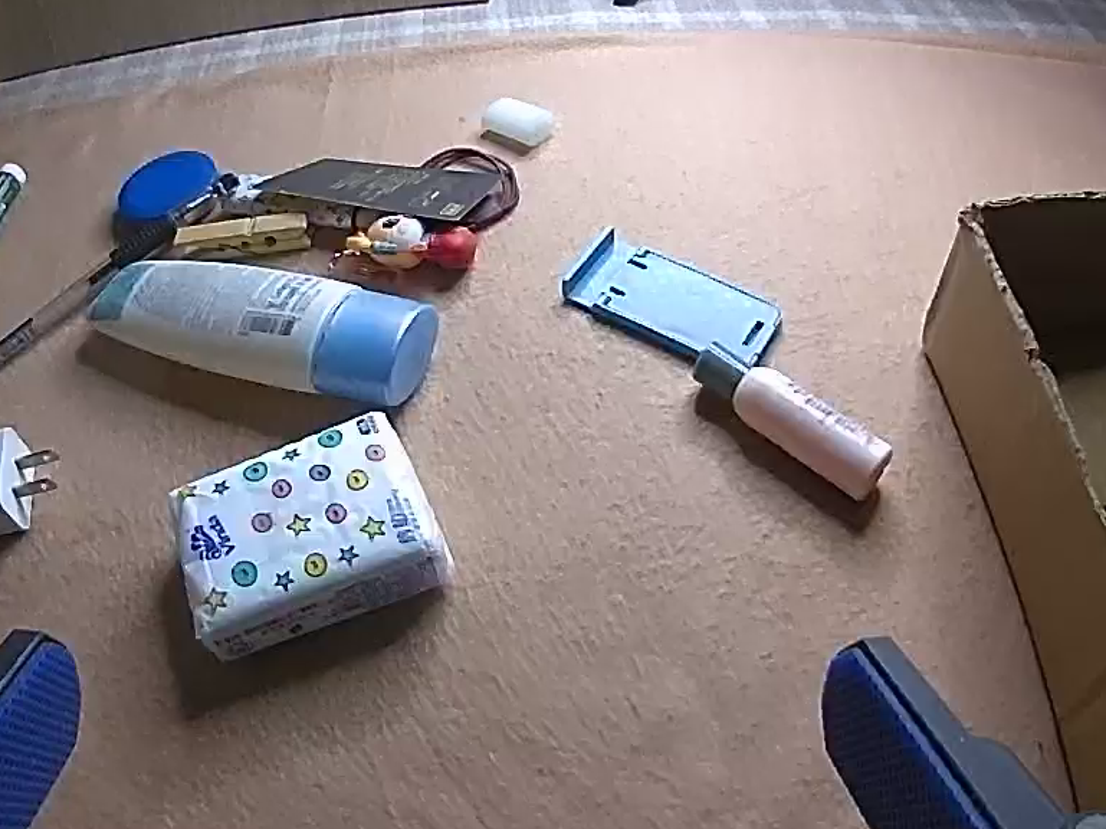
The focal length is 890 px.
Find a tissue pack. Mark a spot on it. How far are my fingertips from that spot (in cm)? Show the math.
Where the fingertips would meet: at (453, 628), depth ≈ 12.9 cm
Tissue pack: at (311, 534), depth ≈ 24.9 cm
Ahead = object depth - fingertip depth = 24.9 - 12.9 = 12.0 cm
Right of the fingertips ≈ -3.9 cm
Down from the fingertips ≈ 0.6 cm
Distance = sqrt(ahead^2 + right^2 + down^2) = sqrt(12.0^2 + (-3.9)^2 + 0.6^2) = 12.6 cm
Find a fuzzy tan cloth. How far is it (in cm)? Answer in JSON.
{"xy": [443, 823], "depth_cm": 21.9}
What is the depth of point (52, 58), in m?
0.515
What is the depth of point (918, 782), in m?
0.078
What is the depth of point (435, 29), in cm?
47.6
